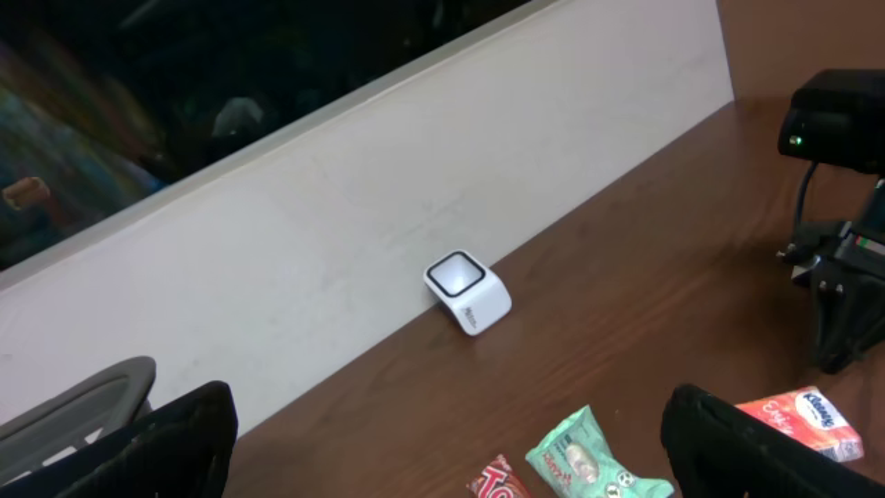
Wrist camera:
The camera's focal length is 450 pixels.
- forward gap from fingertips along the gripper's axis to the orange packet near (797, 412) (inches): 8
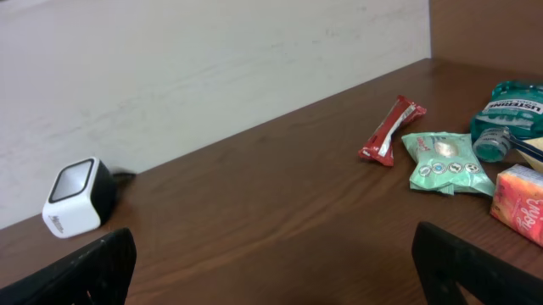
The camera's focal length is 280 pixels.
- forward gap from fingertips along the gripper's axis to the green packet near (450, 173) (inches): 7
